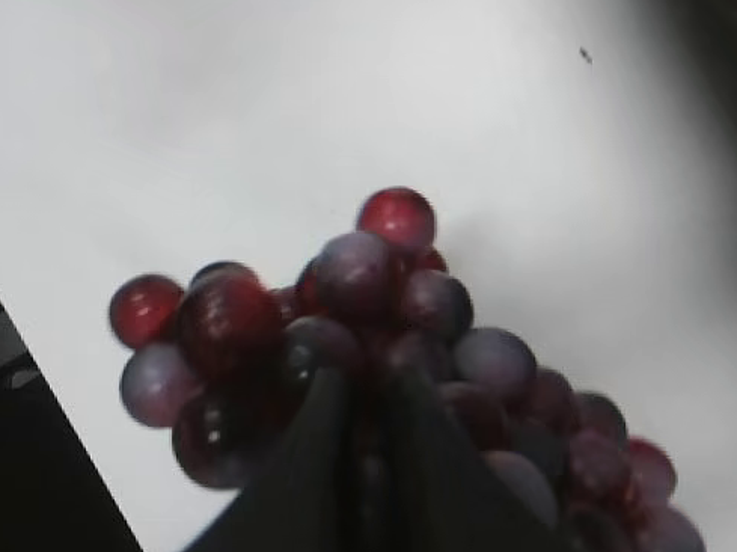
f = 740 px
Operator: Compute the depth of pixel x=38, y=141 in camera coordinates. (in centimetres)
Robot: I'd estimate 29.4 cm.
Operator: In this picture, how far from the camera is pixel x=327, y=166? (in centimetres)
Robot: The depth is 26.3 cm.
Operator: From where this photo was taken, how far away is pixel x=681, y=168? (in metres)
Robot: 0.231 m from the camera.
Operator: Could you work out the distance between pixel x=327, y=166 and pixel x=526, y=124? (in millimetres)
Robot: Straight line: 70 mm.
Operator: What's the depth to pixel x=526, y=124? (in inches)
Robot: It's roughly 9.5 in from the lens.
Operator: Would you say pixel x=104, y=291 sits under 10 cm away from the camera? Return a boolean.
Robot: false
